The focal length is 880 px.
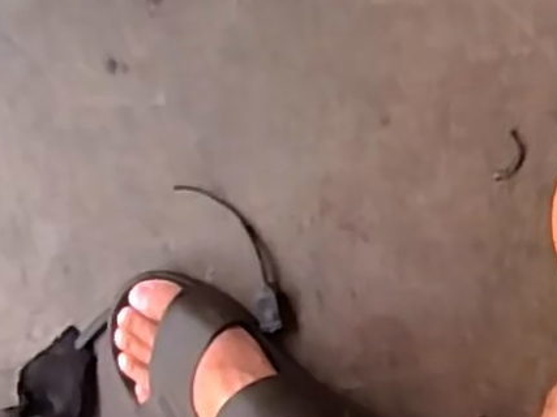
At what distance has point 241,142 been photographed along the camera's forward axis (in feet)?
2.115

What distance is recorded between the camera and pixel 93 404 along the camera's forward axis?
0.673 m

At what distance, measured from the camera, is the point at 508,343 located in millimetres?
598

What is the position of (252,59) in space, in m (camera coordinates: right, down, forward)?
(-0.014, -0.103, 0.642)

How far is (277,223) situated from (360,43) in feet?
0.453

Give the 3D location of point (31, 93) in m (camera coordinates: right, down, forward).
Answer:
(-0.170, -0.080, 0.682)

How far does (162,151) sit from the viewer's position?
65.2 cm

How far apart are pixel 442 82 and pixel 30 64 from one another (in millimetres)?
295

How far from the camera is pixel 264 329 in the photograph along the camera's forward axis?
2.040 feet

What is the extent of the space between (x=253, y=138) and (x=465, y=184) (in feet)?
0.502

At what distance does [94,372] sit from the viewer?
0.671m

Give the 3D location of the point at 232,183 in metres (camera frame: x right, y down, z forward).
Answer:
(-0.029, -0.017, 0.645)

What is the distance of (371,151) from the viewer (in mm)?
620

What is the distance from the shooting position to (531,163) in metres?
0.588

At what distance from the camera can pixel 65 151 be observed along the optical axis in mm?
670
